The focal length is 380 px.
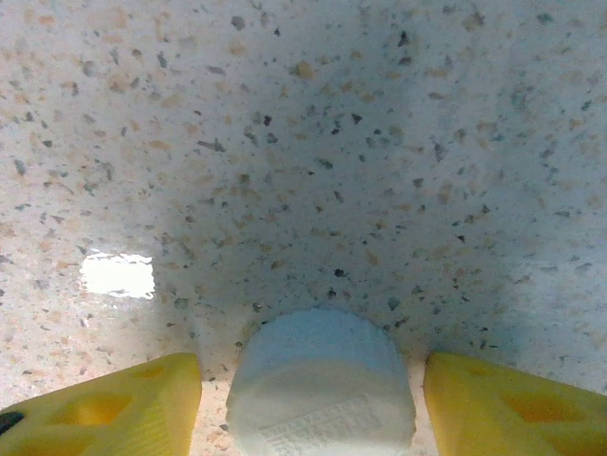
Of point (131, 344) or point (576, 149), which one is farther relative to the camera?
point (131, 344)

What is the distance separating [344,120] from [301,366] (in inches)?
1.89

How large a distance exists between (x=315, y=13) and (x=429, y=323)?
68 millimetres

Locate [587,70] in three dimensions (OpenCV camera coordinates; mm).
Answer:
(50, -28, 67)

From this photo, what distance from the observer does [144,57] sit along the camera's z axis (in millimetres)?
71

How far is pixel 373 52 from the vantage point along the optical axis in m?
0.068

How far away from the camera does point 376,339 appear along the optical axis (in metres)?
0.083

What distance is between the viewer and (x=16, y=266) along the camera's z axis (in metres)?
0.089

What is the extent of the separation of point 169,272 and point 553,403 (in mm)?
81

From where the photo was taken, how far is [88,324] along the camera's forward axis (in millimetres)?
93

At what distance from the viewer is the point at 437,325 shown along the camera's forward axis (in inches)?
3.42

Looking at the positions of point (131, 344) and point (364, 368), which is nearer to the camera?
point (364, 368)

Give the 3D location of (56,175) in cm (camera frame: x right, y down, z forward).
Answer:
(-5.2, -1.1, 8.0)

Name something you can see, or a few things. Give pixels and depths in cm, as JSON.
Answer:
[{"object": "white cap", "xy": [320, 382], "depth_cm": 7.4}]

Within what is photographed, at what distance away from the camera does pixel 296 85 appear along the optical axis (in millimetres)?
71

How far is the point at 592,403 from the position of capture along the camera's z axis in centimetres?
6.4
